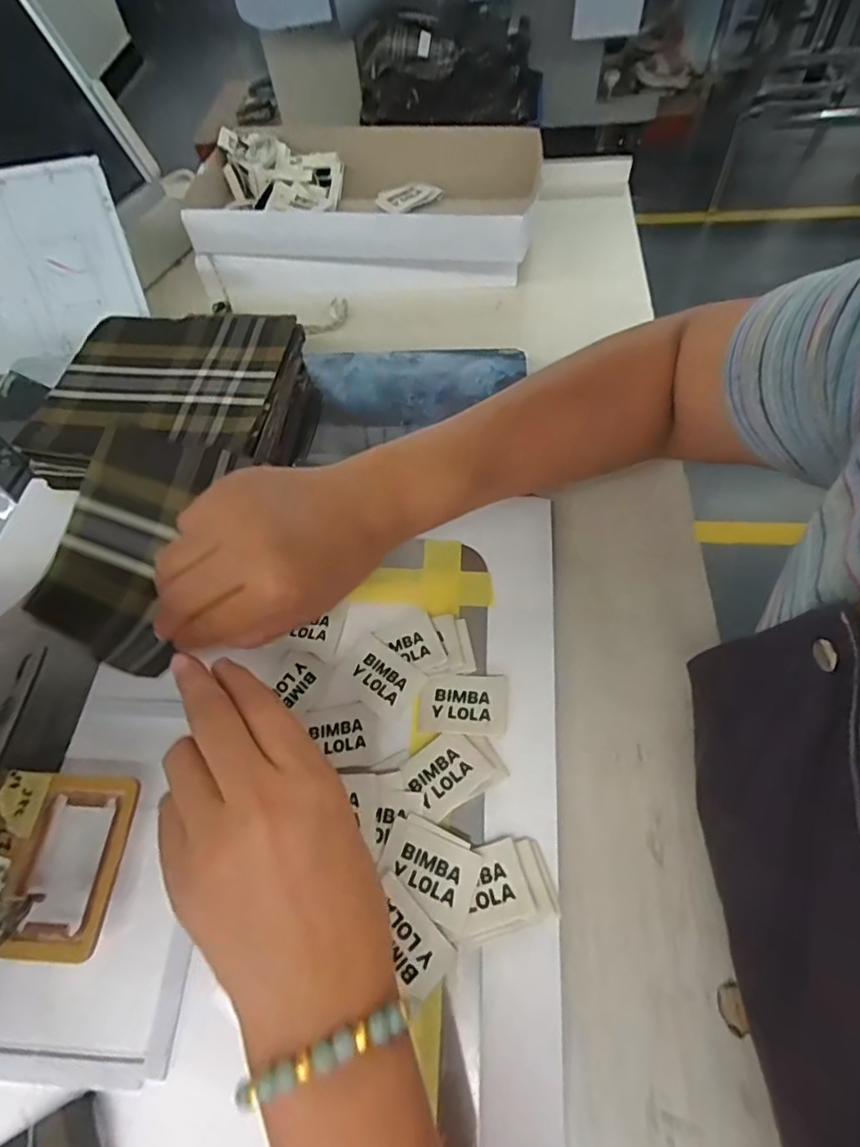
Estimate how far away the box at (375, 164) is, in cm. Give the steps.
Opposite edges: (192, 182), (532, 206)
Actual span ≈ 32.7 cm
Apparent span = √((532 - 192)² + (206 - 182)²) = 341 px
Focal length ≈ 560 px
Depth = focal length × actual span / apparent span = 560 × 32.7 / 341 = 53.7 cm
